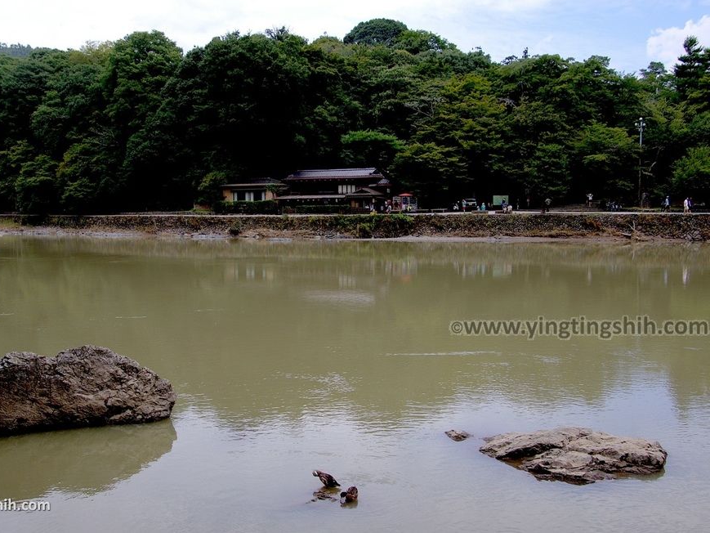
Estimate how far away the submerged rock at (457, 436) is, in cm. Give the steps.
Opposite edges: (444, 432), (471, 436)
Actual size ≈ 32.9 cm
Apparent size = sqrt((471 - 444)^2 + (436 - 432)^2) = 27 px
Focal length ≈ 650 px
Distance = focal length * actual size / apparent size = 650 * 32.9 / 27 = 792.0 cm
